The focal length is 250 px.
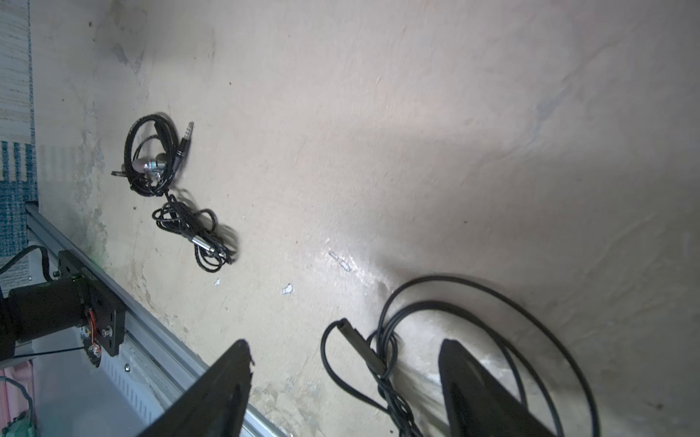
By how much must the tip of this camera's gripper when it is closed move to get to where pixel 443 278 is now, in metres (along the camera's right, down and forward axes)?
(0.049, -0.021, 0.030)

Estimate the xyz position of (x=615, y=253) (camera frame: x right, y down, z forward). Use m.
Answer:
(0.106, 0.013, 0.096)

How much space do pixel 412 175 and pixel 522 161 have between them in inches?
1.89

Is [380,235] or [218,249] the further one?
[218,249]

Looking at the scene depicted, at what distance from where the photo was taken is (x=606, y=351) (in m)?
0.099

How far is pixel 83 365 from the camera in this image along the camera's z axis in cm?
38.7

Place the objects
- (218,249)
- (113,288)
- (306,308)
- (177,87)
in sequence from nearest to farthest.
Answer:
(306,308), (218,249), (177,87), (113,288)

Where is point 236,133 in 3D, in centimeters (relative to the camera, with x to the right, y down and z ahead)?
(-8.5, -6.0, 19.1)

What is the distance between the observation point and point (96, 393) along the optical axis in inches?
14.44

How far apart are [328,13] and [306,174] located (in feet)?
0.294

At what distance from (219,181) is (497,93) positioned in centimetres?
19.9

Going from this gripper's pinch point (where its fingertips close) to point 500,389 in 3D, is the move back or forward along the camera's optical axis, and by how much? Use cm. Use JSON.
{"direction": "back", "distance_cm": 2.6}

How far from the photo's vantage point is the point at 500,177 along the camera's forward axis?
11.2cm

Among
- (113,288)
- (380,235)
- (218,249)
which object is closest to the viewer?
(380,235)

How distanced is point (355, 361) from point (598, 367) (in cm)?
11.6

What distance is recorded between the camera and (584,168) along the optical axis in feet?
0.322

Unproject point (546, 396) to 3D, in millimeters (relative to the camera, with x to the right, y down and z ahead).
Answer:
(89, 75, 109)

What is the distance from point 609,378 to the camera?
0.100m

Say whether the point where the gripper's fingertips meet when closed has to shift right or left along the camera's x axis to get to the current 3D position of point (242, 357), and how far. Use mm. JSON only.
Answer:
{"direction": "left", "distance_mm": 38}

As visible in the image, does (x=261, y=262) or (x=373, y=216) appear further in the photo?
(x=261, y=262)

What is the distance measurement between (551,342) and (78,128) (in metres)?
0.540

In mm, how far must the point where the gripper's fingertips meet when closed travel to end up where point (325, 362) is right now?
76

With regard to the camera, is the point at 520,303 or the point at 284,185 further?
the point at 284,185

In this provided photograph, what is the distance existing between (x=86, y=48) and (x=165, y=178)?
24.4cm

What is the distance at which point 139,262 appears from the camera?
0.284 m

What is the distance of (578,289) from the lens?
0.102 m

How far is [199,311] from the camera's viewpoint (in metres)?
0.234
